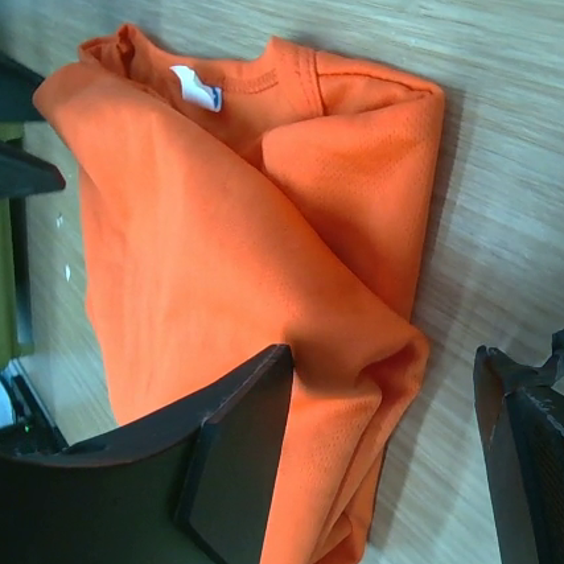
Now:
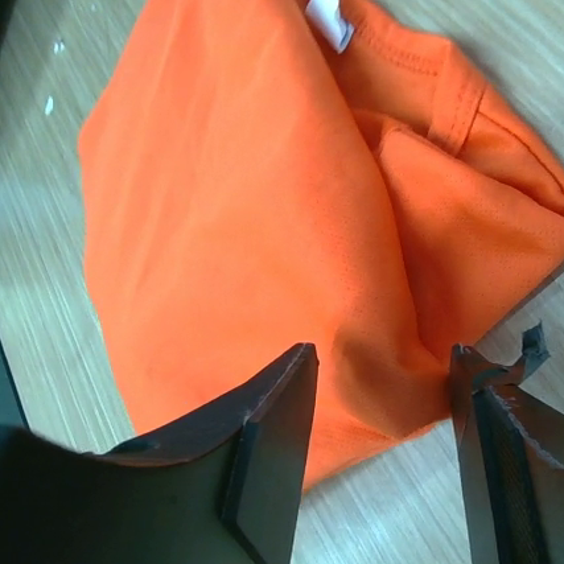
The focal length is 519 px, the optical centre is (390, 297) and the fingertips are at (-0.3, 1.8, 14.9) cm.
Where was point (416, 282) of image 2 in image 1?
[342, 249]
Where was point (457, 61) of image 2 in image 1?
[284, 47]
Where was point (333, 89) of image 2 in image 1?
[205, 136]
